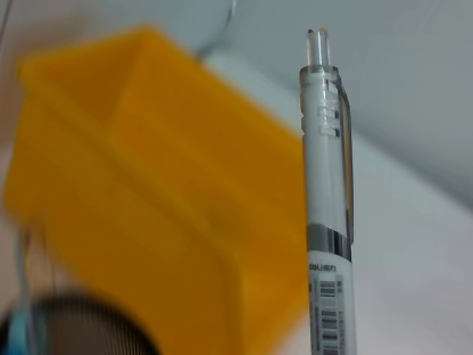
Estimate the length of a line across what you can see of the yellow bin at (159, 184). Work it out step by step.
Real size ≈ 16.8 cm
Opposite edges: (81, 280), (245, 100)
Apparent size = √((245 - 81)² + (280 - 100)²) = 244 px
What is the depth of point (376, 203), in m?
0.678
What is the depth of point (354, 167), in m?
0.717
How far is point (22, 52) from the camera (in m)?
0.497
